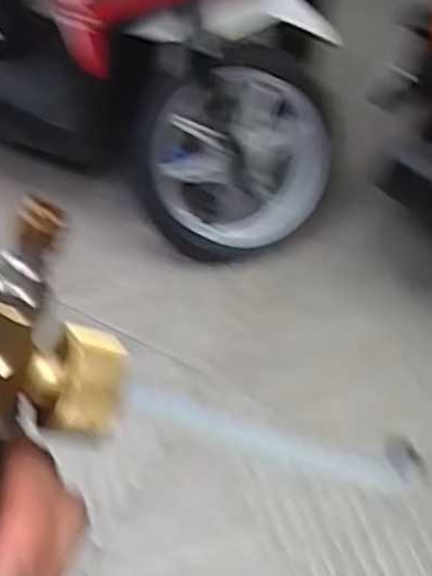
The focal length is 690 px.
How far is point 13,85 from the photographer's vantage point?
5.431 ft

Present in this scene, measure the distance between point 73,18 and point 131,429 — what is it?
34.02 inches

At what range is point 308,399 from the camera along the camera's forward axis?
4.968 feet

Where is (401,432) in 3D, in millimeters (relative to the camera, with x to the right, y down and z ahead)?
(390, 313, 1486)

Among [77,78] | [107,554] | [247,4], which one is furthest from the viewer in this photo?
[77,78]

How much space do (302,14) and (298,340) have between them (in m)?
0.688

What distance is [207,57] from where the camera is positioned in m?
1.530

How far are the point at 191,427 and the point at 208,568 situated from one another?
0.965 feet

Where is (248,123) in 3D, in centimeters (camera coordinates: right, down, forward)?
(6.9, -36.9, 163.9)

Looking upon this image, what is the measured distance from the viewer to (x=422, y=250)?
1.527 metres

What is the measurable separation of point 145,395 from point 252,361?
0.259 m

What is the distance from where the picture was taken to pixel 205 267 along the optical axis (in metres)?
1.671

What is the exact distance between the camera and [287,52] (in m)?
1.572

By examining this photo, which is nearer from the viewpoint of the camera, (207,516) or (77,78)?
(207,516)

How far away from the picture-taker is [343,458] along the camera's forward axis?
144.1cm

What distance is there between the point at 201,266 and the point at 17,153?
1.911ft

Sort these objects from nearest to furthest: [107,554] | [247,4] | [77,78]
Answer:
[107,554]
[247,4]
[77,78]

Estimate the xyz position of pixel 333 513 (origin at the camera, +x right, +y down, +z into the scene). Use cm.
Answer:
(23.1, 45.3, 136.0)

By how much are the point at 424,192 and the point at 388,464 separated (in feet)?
1.817

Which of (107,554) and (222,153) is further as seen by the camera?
(222,153)

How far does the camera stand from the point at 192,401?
58.81 inches

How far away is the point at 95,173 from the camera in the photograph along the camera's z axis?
166.2 centimetres

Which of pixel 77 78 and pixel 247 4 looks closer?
pixel 247 4
